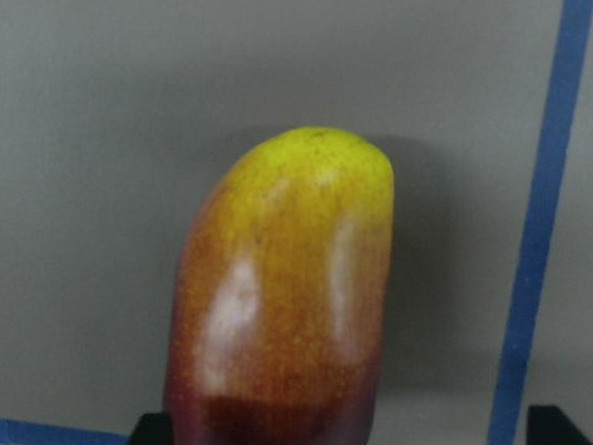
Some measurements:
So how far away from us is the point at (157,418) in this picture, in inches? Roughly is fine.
Approx. 6 inches

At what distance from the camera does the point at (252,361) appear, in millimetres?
Approx. 150 millimetres

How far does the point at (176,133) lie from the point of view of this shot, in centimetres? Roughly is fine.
Approx. 20 centimetres

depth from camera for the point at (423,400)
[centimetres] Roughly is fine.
Approx. 21 centimetres

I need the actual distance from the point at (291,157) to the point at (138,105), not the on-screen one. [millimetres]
Approx. 70 millimetres

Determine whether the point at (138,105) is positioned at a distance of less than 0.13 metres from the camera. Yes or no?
No

